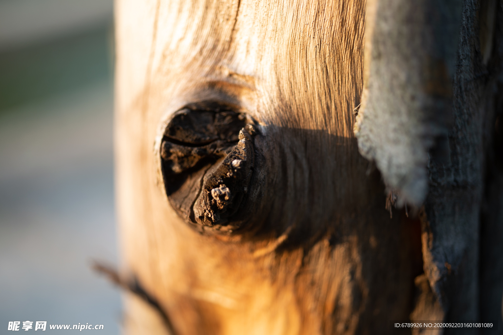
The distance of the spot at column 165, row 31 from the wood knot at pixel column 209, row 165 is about 5 cm.
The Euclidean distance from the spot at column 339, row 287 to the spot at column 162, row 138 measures 8 cm.
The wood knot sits 12 cm from the camera.
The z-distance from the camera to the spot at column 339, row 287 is 13 cm.
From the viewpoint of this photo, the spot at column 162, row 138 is 12 cm away.
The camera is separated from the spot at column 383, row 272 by 13 cm.
